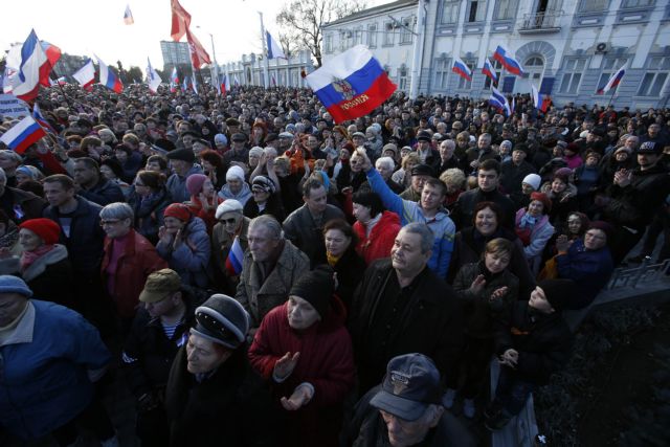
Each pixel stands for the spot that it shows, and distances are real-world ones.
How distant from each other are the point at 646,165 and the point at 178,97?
86.1 feet

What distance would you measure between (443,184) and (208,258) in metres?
2.63

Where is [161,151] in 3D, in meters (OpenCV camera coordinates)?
(-3.69, -1.54, 6.57)

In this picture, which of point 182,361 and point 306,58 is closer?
point 182,361

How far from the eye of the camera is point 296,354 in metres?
1.88

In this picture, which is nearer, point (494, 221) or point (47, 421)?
point (47, 421)

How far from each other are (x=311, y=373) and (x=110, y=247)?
7.95 ft

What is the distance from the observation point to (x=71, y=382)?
232 centimetres

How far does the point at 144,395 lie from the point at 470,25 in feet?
99.0

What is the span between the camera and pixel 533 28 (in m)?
21.3

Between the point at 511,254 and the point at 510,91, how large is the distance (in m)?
26.1

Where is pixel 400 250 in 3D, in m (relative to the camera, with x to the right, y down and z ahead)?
(0.46, 0.19, 2.19)

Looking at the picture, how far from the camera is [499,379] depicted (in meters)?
2.99

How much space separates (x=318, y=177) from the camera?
3.61 m

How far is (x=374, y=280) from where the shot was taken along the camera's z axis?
2449 mm

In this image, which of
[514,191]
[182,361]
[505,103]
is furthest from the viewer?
[505,103]

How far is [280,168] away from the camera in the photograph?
4.64 m

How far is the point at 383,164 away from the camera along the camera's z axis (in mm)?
4730

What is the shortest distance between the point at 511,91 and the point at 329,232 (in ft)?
88.3

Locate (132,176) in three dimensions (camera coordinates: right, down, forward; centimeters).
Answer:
(-388, -90, 591)

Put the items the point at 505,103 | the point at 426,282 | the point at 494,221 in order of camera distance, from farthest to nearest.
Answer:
1. the point at 505,103
2. the point at 494,221
3. the point at 426,282

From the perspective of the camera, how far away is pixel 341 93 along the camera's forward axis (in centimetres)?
506
